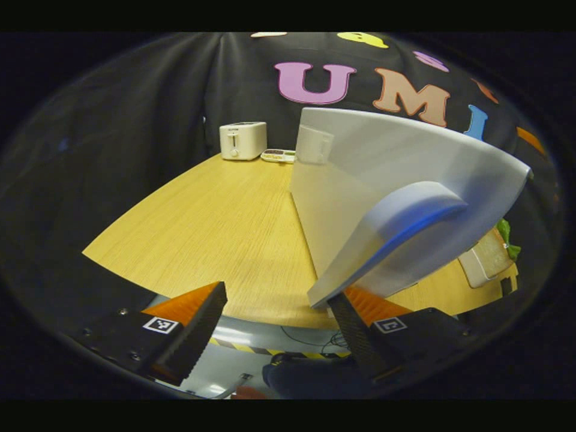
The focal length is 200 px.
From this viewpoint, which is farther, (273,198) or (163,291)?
(273,198)

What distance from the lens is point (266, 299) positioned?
19.3cm

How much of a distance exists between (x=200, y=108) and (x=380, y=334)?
2.902 ft

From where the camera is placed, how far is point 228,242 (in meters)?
0.269

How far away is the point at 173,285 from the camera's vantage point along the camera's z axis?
190 millimetres

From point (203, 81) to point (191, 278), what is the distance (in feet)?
2.677

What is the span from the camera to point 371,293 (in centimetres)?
12.1

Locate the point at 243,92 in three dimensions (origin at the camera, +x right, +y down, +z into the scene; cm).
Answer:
(-16.3, -55.4, 59.4)

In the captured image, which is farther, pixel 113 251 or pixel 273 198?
pixel 273 198

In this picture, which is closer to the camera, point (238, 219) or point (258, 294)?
point (258, 294)

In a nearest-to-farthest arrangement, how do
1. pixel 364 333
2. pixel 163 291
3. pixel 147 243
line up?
1. pixel 364 333
2. pixel 163 291
3. pixel 147 243

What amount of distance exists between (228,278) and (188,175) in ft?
1.309

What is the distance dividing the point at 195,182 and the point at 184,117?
395mm

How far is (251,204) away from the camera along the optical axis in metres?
0.366

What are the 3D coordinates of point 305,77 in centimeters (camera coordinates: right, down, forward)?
(7.8, -59.0, 53.9)

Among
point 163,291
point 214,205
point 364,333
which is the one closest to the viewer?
point 364,333

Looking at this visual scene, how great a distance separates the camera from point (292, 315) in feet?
0.582

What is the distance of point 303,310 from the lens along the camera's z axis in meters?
0.184

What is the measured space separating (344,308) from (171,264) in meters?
0.224

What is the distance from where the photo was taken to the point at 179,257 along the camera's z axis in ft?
0.756

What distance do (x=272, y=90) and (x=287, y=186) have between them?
49.4 centimetres

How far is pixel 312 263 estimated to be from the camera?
241 millimetres

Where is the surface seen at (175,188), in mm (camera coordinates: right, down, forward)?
(-272, -77, 404)
